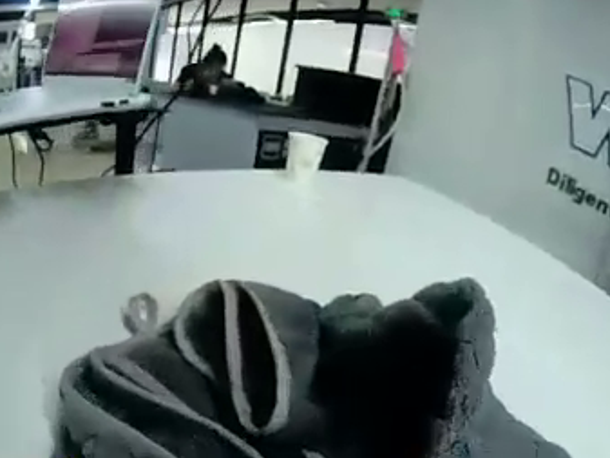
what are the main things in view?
grey cloth, white cup, table, monitors, a person

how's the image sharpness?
soft and blurry

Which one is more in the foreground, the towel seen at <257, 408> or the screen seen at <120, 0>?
The towel.

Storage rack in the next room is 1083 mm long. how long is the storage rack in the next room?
1083 mm

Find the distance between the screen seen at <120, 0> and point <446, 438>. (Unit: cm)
56.3cm.

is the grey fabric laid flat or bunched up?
bunched up

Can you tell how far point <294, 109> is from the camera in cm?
261.6cm.

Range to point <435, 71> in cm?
233.0cm.

